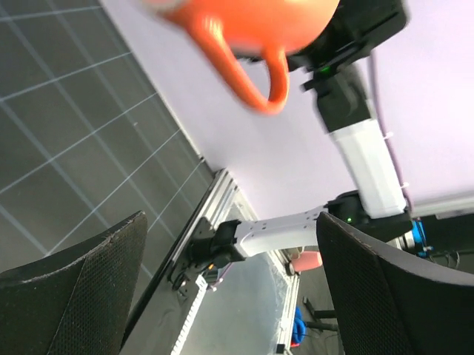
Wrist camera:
The sideways correction needed to align the end effector with the orange mug is 2.1 cm right.
The picture puts the orange mug at a depth of 15.3 cm.
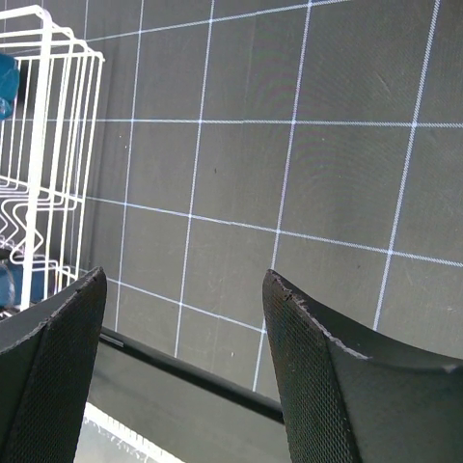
The sideways correction needed to align the end effector with the white dish rack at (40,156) is 16.8 cm left.
The picture puts the white dish rack at a depth of 42.4 cm.
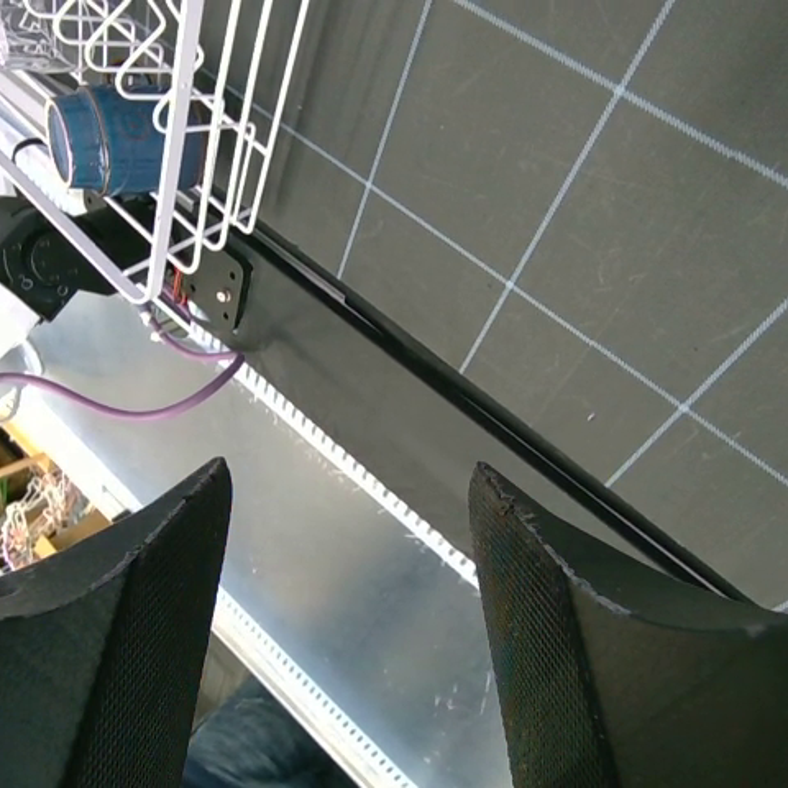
The sideways correction needed to align the end effector with the smaller blue mug is 14.7 cm left.
The picture puts the dish rack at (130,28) at a depth of 43.9 cm.
